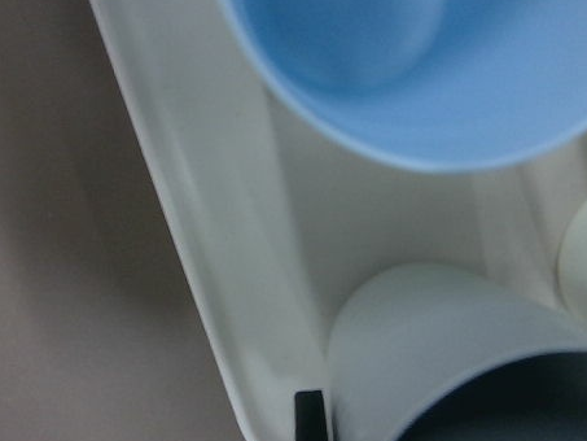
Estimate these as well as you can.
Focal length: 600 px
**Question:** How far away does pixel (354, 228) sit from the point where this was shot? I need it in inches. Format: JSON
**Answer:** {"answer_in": 7.0}

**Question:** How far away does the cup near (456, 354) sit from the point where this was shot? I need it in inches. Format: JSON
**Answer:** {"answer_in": 4.8}

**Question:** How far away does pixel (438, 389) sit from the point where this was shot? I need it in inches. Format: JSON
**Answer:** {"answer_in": 4.5}

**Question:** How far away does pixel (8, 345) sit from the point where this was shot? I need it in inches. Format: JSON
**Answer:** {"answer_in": 6.9}

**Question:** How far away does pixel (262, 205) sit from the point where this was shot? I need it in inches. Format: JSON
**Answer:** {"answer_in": 6.9}

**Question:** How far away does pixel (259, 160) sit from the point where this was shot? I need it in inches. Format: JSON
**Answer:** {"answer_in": 6.8}

